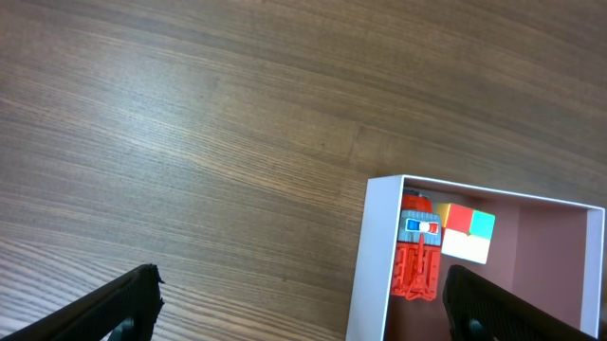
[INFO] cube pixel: [466, 232]
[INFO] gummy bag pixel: not in this picture
